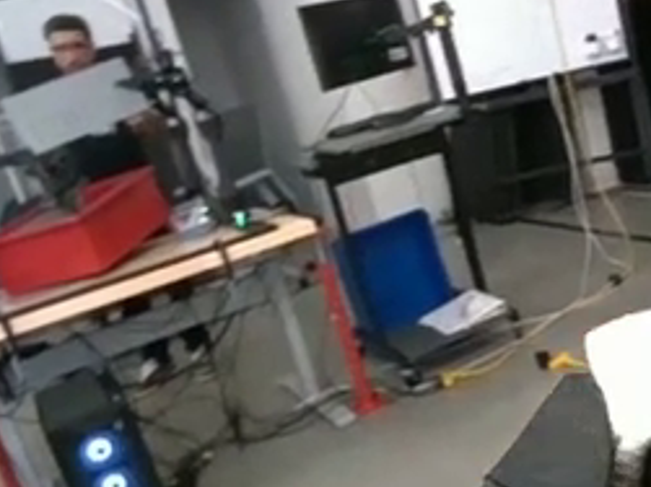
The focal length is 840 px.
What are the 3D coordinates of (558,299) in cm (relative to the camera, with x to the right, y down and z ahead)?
(117.5, 28.2, 410.2)

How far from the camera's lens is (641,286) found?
3896mm

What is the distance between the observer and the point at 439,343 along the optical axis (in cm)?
377.2

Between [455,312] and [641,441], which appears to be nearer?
[641,441]

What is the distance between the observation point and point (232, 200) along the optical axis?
12.086 feet

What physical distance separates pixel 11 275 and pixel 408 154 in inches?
62.51

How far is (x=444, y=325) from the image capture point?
3.942 m

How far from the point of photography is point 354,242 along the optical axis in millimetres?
4027

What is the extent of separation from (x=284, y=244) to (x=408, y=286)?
3.133ft

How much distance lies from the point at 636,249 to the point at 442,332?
4.442 feet

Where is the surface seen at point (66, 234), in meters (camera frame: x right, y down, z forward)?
(-0.915, -0.029, 3.350)

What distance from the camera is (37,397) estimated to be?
134.60 inches

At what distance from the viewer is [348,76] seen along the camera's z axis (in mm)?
3556

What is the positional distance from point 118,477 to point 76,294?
70.3 cm

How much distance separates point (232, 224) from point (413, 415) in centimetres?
107.9

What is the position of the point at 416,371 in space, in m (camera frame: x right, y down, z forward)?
(0.407, 0.569, 3.707)

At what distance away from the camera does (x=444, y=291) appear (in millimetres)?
4178

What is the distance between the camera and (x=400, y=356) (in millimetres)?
3795

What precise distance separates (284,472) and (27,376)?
3.529ft
